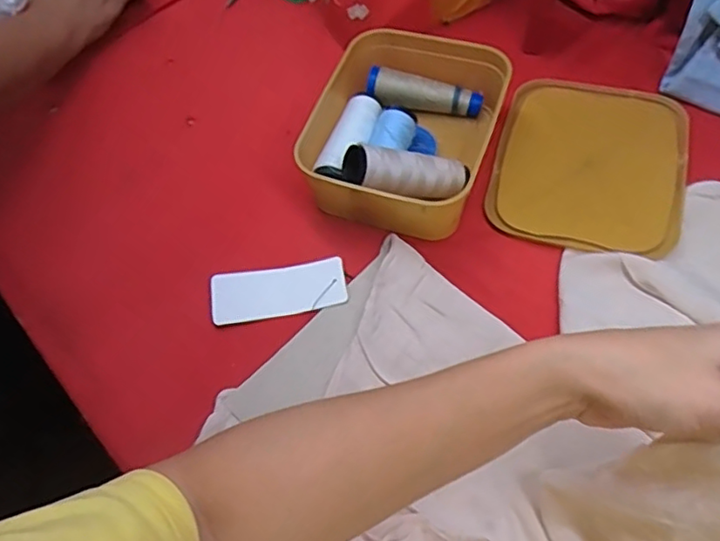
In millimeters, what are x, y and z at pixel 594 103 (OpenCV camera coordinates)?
(236, -169, 607)

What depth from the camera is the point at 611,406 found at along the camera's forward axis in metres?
0.295

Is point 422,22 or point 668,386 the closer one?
point 668,386

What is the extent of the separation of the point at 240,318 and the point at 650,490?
33.2 cm

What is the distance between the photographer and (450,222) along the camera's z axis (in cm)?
52.6

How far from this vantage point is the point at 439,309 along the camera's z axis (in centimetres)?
51.8

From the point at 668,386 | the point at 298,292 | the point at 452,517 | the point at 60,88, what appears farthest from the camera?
the point at 60,88

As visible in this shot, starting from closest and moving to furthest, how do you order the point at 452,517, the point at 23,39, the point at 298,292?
the point at 452,517 < the point at 298,292 < the point at 23,39

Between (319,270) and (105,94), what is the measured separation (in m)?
0.317

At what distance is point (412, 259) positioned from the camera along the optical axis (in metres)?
0.524

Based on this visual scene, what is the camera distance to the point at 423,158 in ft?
1.740

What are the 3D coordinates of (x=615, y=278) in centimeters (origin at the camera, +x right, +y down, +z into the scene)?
(21.7, 0.7, 51.3)

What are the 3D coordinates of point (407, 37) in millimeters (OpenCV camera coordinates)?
(47, -231, 588)

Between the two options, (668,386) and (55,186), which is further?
(55,186)

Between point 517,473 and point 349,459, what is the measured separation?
203 millimetres

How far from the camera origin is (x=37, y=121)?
25.60 inches

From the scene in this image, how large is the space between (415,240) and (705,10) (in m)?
0.328

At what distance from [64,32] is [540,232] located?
546 millimetres

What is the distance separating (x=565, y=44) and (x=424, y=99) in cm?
18.3

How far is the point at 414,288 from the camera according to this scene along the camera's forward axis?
518 millimetres

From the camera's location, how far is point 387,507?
313 mm

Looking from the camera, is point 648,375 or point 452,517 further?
point 452,517

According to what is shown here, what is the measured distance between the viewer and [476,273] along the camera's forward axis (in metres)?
0.540
